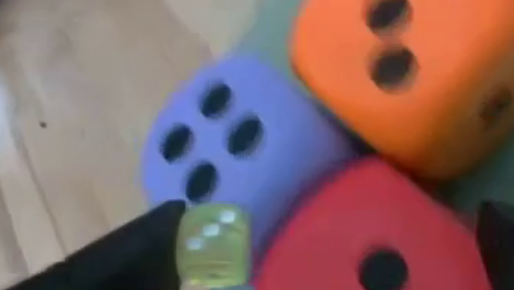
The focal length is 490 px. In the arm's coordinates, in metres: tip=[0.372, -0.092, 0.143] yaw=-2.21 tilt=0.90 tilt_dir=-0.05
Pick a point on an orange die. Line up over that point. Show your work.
Orange die: pixel (427, 30)
Going straight down, the gripper lands at: (415, 247)
Error right in the picture ≈ 0.013 m
Error up in the picture ≈ 0.070 m
Picture right, in the arm's axes = (cos(yaw), sin(yaw)) = (cos(-2.21), sin(-2.21)) = (-0.597, -0.803)
Picture up, in the arm's axes = (-sin(yaw), cos(yaw)) = (0.803, -0.597)
Move = error right × picture right + error up × picture up = 0.013 × (-0.597, -0.803) + 0.070 × (0.803, -0.597) = (0.048, -0.052) m
New position = tip + move = (0.372, -0.092) + (0.048, -0.052) = (0.420, -0.144) m
Distance to move = √(0.048² + (-0.052)²) = 0.071 m
Lined up before the move (within 0.02 m)? 0.071 ≥ 0.02, so no
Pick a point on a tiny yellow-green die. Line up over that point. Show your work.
Tiny yellow-green die: pixel (213, 227)
Going straight down, the gripper lands at: (415, 247)
Error right in the picture ≈ -0.015 m
Error up in the picture ≈ -0.003 m
Picture right, in the arm's axes = (cos(yaw), sin(yaw)) = (cos(-2.21), sin(-2.21)) = (-0.597, -0.803)
Picture up, in the arm's axes = (-sin(yaw), cos(yaw)) = (0.803, -0.597)
Move = error right × picture right + error up × picture up = -0.015 × (-0.597, -0.803) + (-0.003) × (0.803, -0.597) = (0.007, 0.014) m
New position = tip + move = (0.372, -0.092) + (0.007, 0.014) = (0.379, -0.078) m
Distance to move = √(0.007² + 0.014²) = 0.016 m
Lined up before the move (within 0.02 m)? 0.016 < 0.02, so yes
